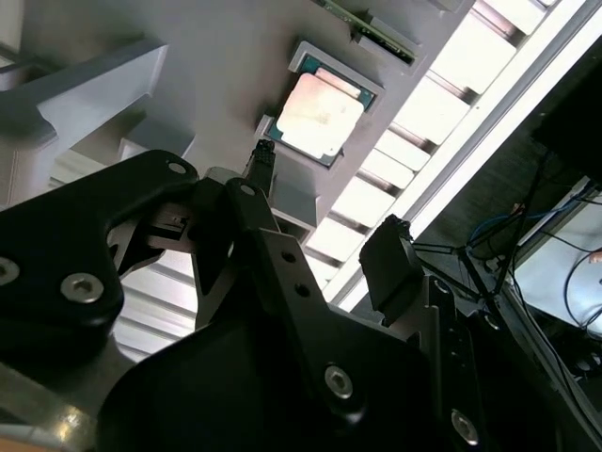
Q: Depth reading at the point at (528, 104)? Use cm.
A: 23.9 cm
Q: Depth reading at the point at (552, 283)? Use cm.
A: 126.5 cm
Q: Depth reading at the point at (595, 314)? Use cm.
A: 135.3 cm
Q: Depth reading at the point at (440, 347)? Use cm.
A: 8.4 cm
Q: Depth reading at the point at (555, 409)? Use cm.
A: 8.5 cm
